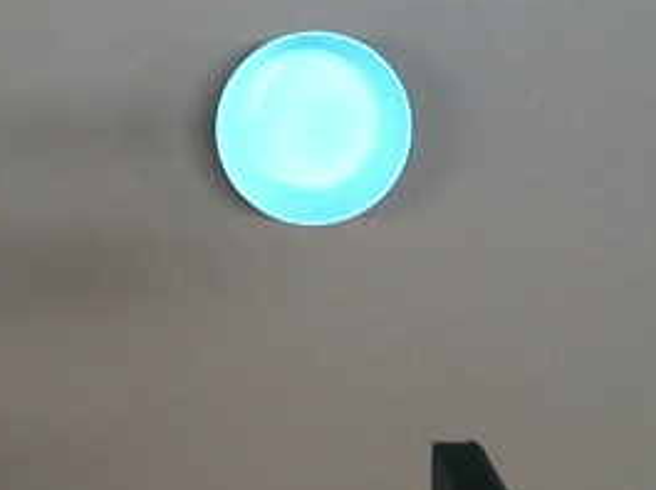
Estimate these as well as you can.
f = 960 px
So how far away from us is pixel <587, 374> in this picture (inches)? 27.2 in
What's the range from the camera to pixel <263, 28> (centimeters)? 60.9 cm
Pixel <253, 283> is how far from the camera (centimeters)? 65.4 cm
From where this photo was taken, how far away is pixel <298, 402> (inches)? 26.7 in
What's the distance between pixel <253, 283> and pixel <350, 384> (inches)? 3.8 in
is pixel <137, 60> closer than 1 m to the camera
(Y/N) Y
